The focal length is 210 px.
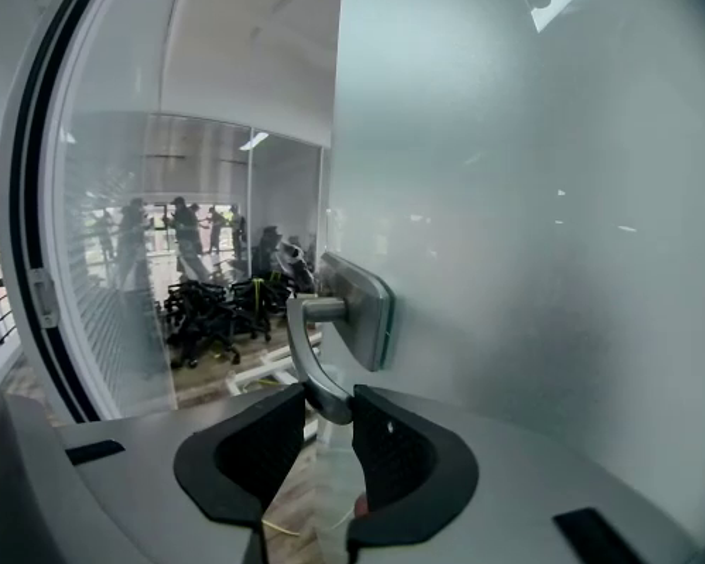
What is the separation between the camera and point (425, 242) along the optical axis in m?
0.142

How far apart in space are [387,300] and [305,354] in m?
0.071

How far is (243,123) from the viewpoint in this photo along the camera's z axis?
2005 millimetres

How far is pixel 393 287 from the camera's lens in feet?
0.518

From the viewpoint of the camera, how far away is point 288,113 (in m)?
2.358

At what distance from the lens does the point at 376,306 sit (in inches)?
6.09

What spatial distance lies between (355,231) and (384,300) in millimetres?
76

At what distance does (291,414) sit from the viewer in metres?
0.089

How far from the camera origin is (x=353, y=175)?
0.193 meters

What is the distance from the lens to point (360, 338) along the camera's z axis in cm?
16.5

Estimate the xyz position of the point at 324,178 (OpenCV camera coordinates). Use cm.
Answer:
(-41.5, -162.6, 314.0)

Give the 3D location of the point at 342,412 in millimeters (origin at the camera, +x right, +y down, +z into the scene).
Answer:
(-4, 67, 101)

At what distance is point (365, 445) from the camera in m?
0.093

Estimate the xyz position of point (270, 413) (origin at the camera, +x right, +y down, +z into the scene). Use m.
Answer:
(-0.032, 0.055, 0.075)
